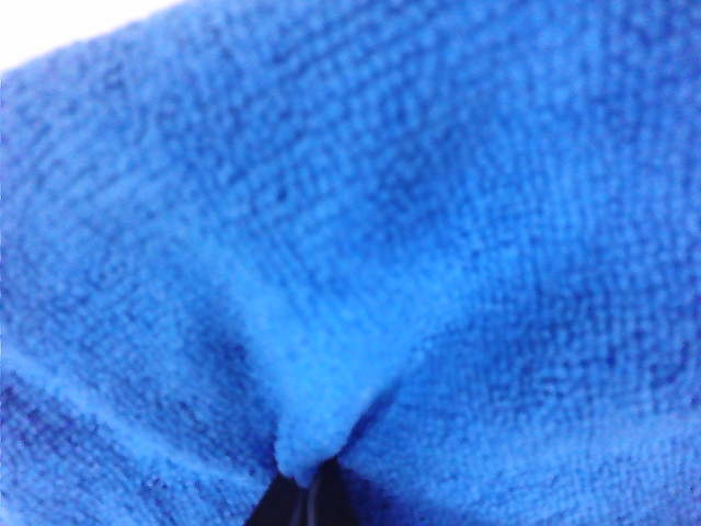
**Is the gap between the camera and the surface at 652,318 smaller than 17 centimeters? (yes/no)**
Yes.

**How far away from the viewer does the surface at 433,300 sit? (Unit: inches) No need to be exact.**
~3 inches.

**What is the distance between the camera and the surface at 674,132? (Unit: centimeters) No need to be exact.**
~7 centimeters.

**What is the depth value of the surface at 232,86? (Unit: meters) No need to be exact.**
~0.07 meters.

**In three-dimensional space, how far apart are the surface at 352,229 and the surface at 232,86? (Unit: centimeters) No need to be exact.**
~3 centimeters.

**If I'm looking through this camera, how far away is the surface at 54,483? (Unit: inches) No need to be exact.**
~4 inches.

